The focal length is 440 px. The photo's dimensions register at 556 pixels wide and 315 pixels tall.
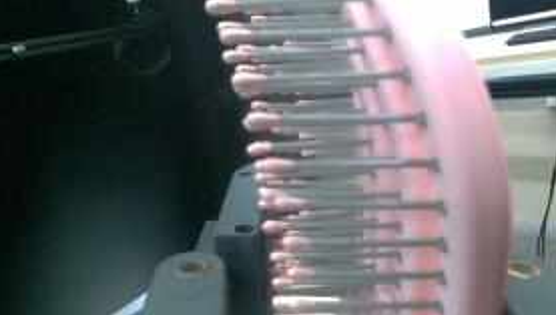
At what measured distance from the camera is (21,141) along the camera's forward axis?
115.3 cm

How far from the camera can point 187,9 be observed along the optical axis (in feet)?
4.333

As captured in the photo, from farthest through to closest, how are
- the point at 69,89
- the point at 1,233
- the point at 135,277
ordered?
the point at 135,277 → the point at 69,89 → the point at 1,233

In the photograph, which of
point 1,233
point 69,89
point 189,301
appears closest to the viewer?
point 189,301

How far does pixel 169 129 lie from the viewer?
4.886 ft

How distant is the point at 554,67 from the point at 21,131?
128.6cm

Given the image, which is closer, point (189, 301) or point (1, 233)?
point (189, 301)

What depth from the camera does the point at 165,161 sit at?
1481 millimetres

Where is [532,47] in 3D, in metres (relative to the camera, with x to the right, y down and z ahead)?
(0.706, -0.305, 1.190)

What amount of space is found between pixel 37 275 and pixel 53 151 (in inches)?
13.48

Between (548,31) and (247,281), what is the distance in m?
1.541

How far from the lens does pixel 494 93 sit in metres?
0.881

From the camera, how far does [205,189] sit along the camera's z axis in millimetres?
1568

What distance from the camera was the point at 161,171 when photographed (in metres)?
1.469

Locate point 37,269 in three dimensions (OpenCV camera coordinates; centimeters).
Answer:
(-65.5, 30.7, 119.2)

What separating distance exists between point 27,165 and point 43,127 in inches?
4.35

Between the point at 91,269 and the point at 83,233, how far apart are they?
0.378 feet

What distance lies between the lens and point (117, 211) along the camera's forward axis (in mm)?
1362

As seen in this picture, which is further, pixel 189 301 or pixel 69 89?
pixel 69 89

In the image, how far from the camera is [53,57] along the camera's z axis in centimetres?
120.7

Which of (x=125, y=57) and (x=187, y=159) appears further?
(x=187, y=159)

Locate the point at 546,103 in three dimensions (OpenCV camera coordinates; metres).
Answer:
(0.707, -0.142, 1.124)

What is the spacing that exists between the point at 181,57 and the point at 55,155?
47.3cm
